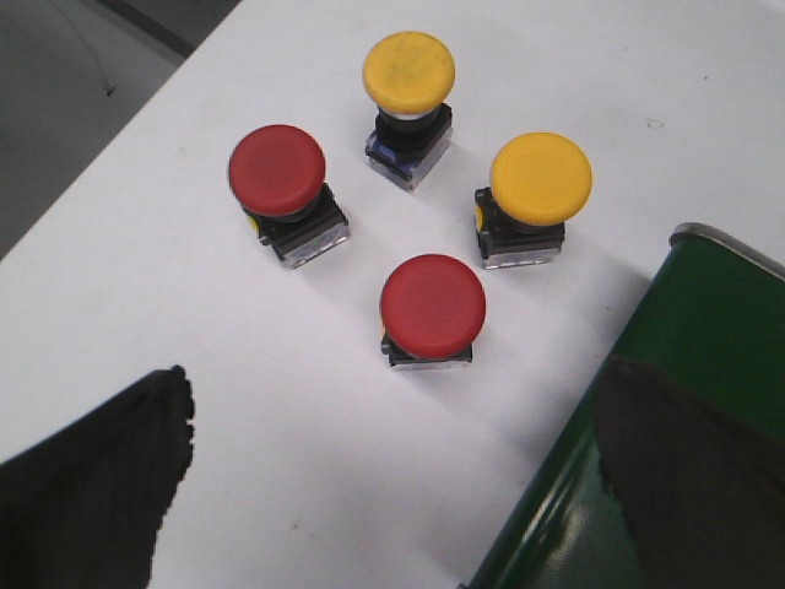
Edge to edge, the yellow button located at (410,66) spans 3.7 centimetres.
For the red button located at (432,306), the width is 3.7 centimetres.
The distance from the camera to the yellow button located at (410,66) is 24.5 centimetres.
